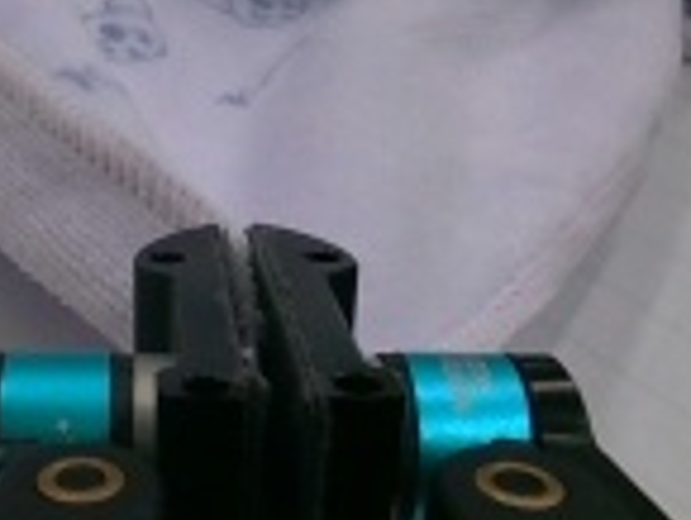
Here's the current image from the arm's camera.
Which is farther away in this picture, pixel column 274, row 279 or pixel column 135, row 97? Of pixel column 274, row 279 and pixel column 135, row 97, the one with the larger depth is pixel column 135, row 97.
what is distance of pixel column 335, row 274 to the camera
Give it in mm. The distance from the camera to pixel column 335, row 274 comes out to 100 mm.
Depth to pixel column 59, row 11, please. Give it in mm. Pixel column 59, row 11 appears at a camera distance of 201 mm.
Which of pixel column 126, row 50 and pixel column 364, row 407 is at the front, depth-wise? Pixel column 126, row 50 and pixel column 364, row 407 differ in depth, and the closer of them is pixel column 364, row 407.
